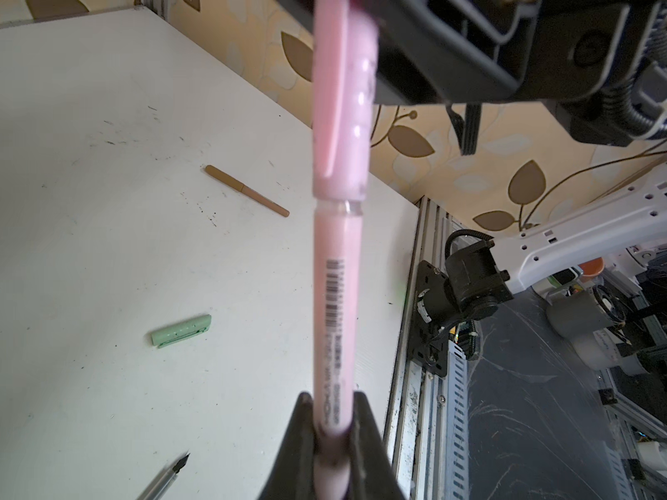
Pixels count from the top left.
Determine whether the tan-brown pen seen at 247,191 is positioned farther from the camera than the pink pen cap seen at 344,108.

yes

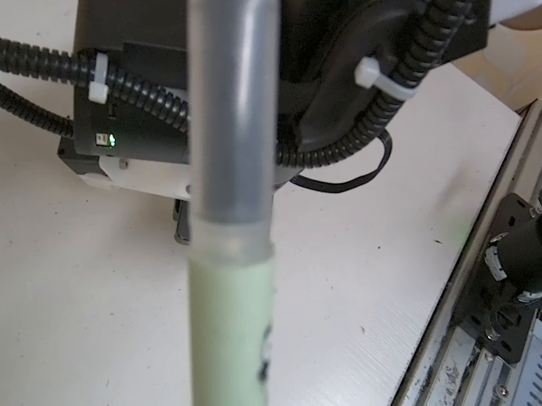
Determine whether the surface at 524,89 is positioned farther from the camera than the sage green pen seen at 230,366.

yes

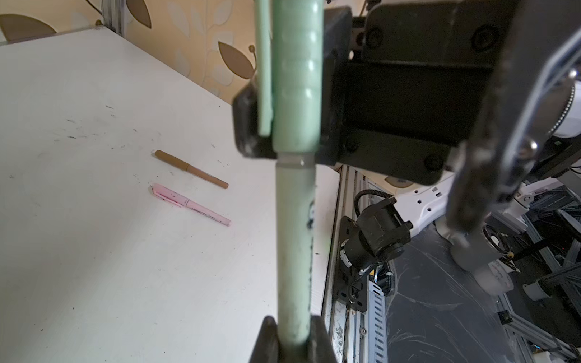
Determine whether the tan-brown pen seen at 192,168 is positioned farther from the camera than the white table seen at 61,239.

yes

